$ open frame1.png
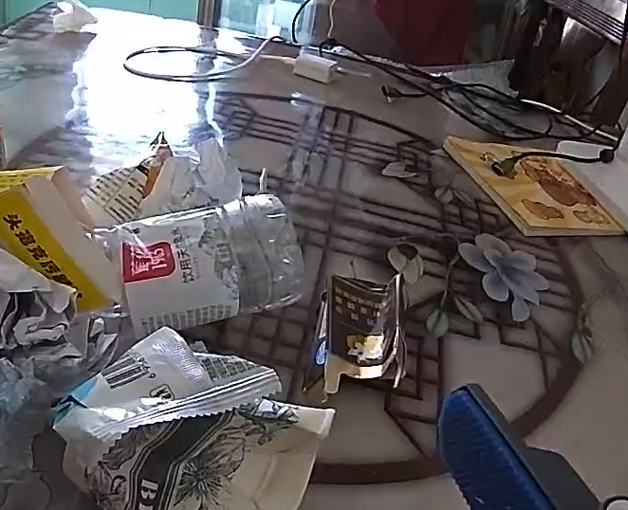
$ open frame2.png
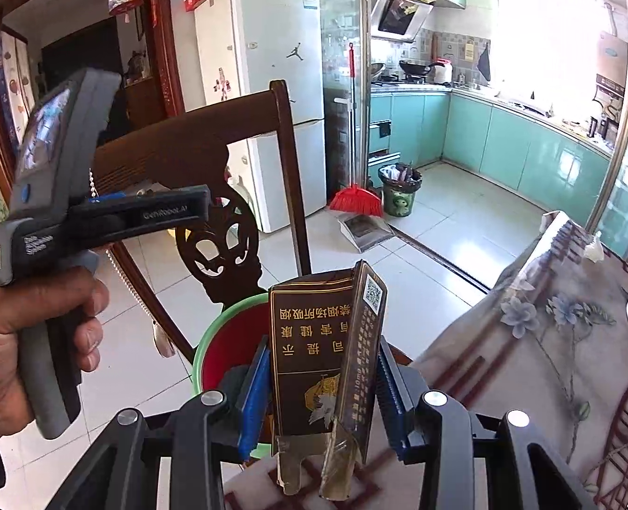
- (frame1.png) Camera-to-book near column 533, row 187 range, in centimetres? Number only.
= 51.4
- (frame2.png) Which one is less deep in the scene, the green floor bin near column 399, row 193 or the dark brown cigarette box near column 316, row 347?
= dark brown cigarette box
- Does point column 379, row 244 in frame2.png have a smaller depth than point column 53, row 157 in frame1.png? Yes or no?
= No
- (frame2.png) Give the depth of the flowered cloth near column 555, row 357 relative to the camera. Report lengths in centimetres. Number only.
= 22.8
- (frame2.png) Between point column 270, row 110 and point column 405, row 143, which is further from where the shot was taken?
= point column 405, row 143
